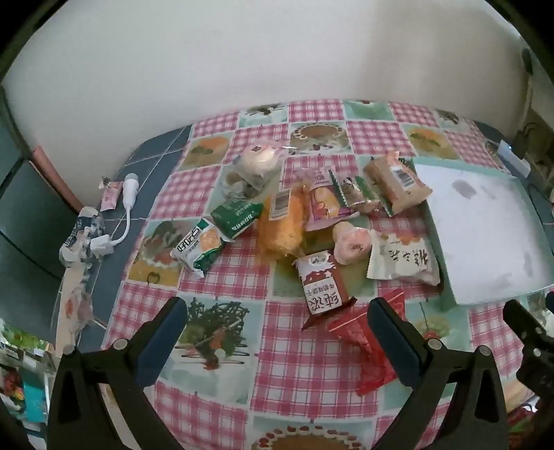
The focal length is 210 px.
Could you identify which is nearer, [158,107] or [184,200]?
[184,200]

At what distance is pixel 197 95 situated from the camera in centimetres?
48.1

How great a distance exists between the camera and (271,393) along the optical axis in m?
0.17

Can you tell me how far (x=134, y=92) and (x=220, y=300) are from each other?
70.6cm

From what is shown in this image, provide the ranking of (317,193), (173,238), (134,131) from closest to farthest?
(317,193)
(173,238)
(134,131)

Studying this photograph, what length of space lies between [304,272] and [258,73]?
50.4 cm

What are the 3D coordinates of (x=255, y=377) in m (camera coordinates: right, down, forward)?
(-0.020, 0.141, 0.180)

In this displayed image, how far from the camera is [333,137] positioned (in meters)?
0.37

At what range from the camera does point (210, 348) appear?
0.21 meters

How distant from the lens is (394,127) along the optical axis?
0.36m

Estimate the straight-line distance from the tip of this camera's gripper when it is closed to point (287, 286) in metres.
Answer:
0.11

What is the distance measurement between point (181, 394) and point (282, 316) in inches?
6.01

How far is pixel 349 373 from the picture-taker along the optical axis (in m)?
0.17

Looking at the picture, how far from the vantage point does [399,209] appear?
240mm

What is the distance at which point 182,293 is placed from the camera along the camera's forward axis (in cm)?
25.4

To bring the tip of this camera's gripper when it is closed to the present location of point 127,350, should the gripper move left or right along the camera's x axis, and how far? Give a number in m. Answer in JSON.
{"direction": "left", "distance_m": 0.056}

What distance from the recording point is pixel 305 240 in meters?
0.24

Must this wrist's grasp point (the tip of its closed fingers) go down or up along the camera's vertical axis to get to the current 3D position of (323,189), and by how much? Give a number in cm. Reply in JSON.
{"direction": "up", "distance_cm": 9.5}

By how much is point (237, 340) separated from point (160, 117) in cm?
69.2

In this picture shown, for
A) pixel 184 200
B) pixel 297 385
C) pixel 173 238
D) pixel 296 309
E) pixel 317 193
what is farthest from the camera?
pixel 184 200

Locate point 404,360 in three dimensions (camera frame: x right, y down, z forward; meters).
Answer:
(0.052, 0.049, 0.063)

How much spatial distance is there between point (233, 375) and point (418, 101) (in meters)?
0.69

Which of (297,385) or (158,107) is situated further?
(158,107)

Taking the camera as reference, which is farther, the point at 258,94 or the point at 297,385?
the point at 258,94

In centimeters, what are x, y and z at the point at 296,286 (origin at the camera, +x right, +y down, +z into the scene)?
(2.2, 5.4, 23.2)

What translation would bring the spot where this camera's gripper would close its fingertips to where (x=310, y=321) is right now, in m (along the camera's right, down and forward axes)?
(0.033, 0.044, 0.058)

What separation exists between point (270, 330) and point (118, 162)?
0.94 m
